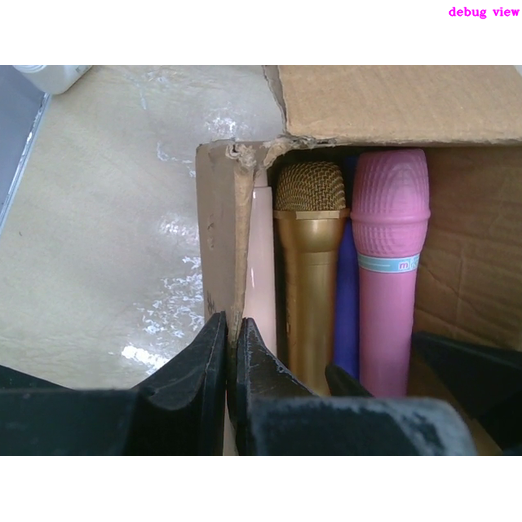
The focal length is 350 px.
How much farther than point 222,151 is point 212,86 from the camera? Point 212,86 is farther from the camera than point 222,151 by 19.9cm.
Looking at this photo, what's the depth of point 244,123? The picture puts point 244,123 at a depth of 32.1cm.
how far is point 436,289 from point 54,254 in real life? As the crow flies, point 54,254 to point 436,289 is 30.9cm.
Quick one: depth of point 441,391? Point 441,391 appears at a camera distance of 21.4cm.
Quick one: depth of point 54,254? Point 54,254 is at a depth of 31.0cm.
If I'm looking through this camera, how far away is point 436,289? The picture puts point 436,289 at a depth of 22.0cm.
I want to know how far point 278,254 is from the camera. Point 278,254 sits 23.1cm from the camera.
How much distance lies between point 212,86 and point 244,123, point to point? The distance of point 212,86 from point 244,123 is about 4.4cm.
